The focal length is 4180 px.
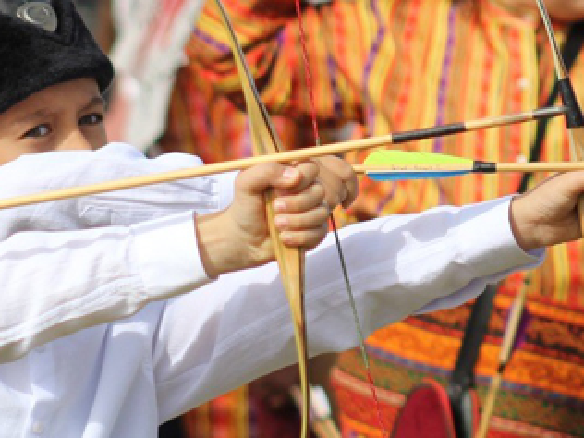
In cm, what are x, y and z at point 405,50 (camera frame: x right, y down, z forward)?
(18, -27, 668)

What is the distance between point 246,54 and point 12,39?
2.00 metres

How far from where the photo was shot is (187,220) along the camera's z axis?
445 centimetres

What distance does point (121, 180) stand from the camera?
4.33 m

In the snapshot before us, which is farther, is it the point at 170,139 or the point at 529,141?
the point at 170,139

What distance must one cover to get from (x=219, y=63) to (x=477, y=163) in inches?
109

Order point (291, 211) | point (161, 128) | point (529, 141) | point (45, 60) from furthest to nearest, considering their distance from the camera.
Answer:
1. point (161, 128)
2. point (529, 141)
3. point (45, 60)
4. point (291, 211)

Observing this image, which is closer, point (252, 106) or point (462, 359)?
point (252, 106)

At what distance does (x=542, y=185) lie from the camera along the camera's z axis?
4.56 metres

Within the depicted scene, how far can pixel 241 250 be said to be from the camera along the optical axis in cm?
438

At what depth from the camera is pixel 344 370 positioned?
6.75 meters

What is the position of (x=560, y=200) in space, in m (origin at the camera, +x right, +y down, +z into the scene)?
(0.29, -0.02, 4.46)

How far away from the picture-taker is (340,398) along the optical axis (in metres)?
6.83

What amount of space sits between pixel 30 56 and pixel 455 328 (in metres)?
1.69

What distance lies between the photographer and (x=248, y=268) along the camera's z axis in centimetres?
471

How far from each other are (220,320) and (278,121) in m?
3.18

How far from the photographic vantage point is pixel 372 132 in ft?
22.3

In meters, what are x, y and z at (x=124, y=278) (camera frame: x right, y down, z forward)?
(-0.18, 0.06, 4.40)

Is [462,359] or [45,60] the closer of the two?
[45,60]

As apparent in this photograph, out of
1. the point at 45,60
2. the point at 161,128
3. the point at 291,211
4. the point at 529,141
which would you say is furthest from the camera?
the point at 161,128

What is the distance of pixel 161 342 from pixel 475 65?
163 cm

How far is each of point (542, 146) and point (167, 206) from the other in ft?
4.85

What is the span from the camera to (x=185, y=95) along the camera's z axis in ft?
31.0
